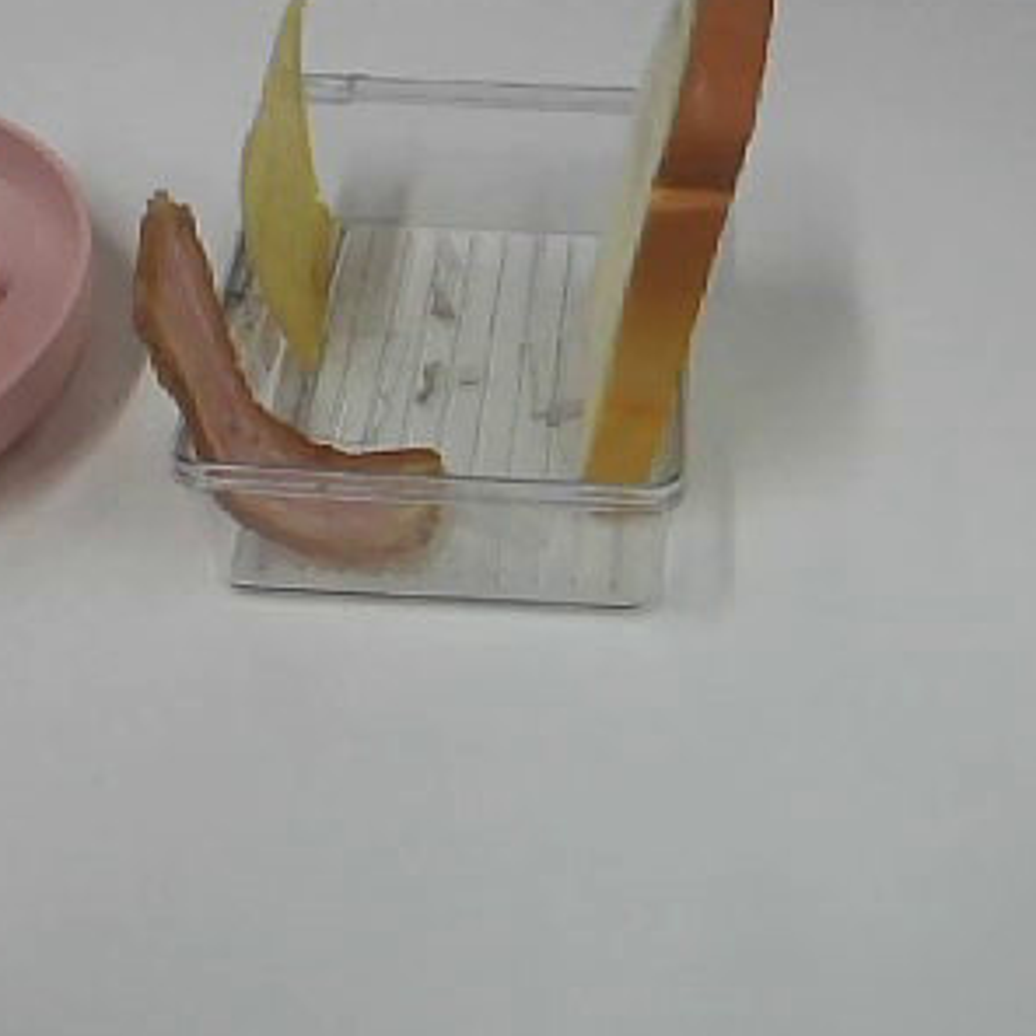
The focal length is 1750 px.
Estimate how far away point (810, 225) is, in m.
0.595
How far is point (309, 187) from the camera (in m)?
0.555
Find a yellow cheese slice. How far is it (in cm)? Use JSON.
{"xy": [292, 229], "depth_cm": 53.3}
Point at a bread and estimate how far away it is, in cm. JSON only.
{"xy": [701, 78], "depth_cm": 42.1}
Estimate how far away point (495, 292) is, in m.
0.571
